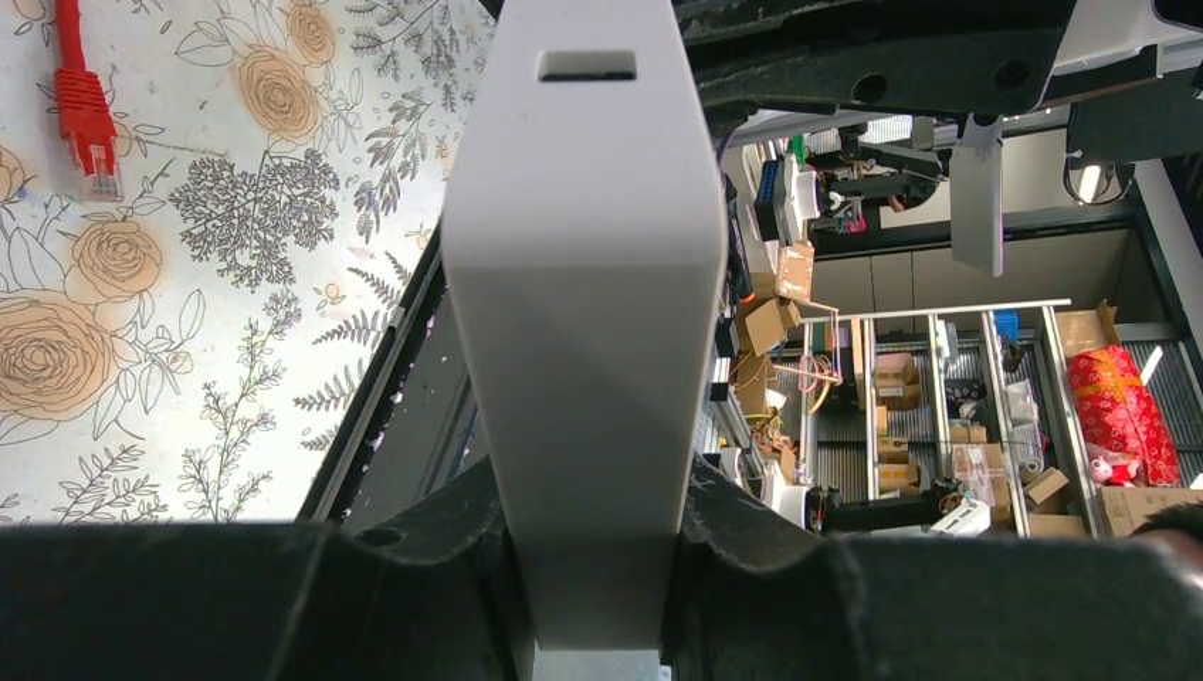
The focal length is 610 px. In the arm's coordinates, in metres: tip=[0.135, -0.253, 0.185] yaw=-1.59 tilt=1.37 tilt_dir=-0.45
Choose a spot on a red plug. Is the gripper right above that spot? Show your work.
Red plug: pixel (85, 119)
Going straight down, the gripper lands at: (176, 442)
Error right in the picture ≈ -0.048 m
Error up in the picture ≈ 0.105 m
Picture right, in the arm's axes = (cos(yaw), sin(yaw)) = (cos(-1.59), sin(-1.59)) = (-0.019, -1.000)
Picture up, in the arm's axes = (-sin(yaw), cos(yaw)) = (1.000, -0.019)
Move = error right × picture right + error up × picture up = -0.048 × (-0.019, -1.000) + 0.105 × (1.000, -0.019) = (0.106, 0.046) m
Goal = tip + move = (0.135, -0.253) + (0.106, 0.046) = (0.241, -0.207) m
Distance to move = √(0.106² + 0.046²) = 0.116 m
Lined up (within 0.02 m)? 0.116 ≥ 0.02, so no
